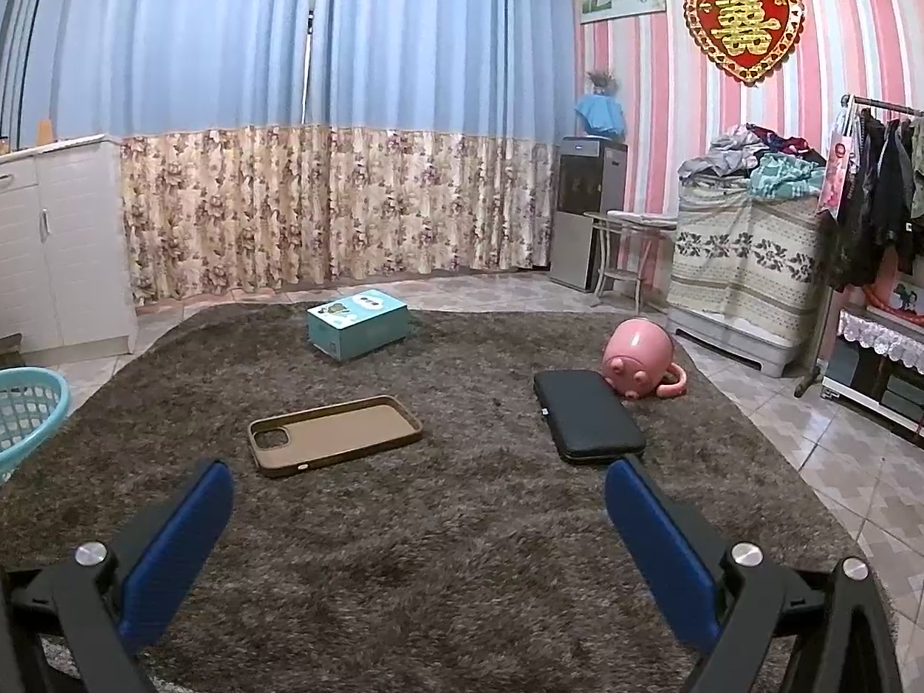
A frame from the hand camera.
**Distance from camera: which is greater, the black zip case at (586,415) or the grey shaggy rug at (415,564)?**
The black zip case

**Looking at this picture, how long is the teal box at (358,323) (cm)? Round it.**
13 centimetres

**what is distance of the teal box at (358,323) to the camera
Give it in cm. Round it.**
53 centimetres

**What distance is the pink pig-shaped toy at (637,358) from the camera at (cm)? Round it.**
45 centimetres

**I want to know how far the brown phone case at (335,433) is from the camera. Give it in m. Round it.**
0.39 metres

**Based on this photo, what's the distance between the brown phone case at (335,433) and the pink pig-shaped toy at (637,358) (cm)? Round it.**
32 centimetres

